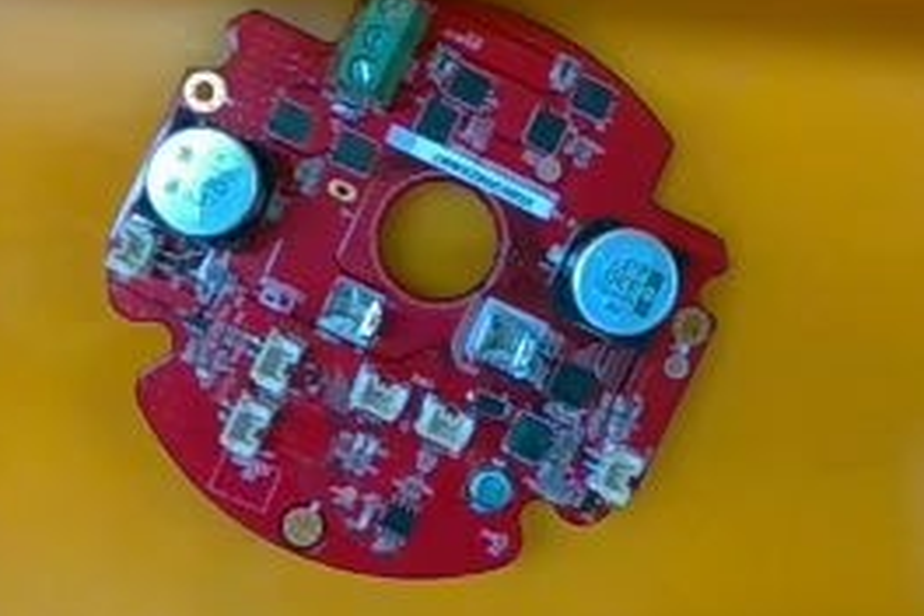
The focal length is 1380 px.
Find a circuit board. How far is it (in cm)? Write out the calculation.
Pixel: (383, 379)
Endpoints: (148, 156), (674, 419)
Size in the image = sqrt((674 - 148)^2 + (419 - 156)^2) = 588 px
Actual size: about 9.0 cm
Depth = focal length * actual size / size in the image = 1380 * 9.0 / 588 = 21.1 cm
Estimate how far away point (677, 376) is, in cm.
22.0
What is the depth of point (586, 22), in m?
0.213
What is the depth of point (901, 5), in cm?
21.4
